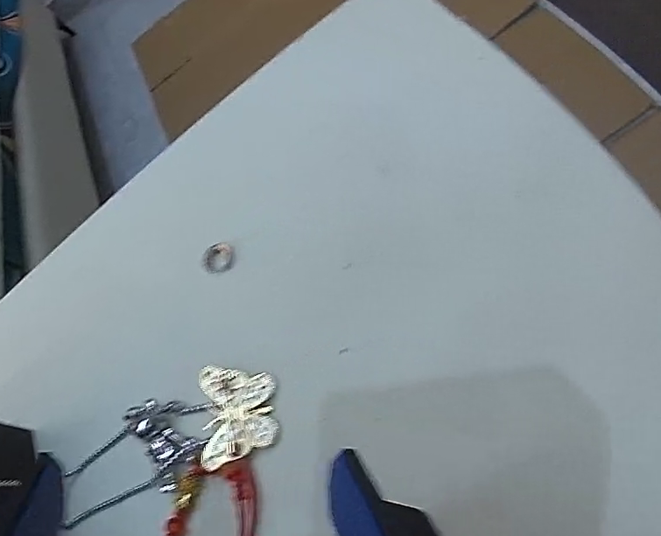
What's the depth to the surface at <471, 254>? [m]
0.186 meters.
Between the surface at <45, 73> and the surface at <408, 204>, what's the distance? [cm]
107.7 centimeters.
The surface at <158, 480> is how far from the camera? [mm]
205 millimeters.
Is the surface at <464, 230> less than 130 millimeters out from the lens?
No.
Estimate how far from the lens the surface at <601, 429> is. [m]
0.145 meters.
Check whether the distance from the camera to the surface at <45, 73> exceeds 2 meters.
No.
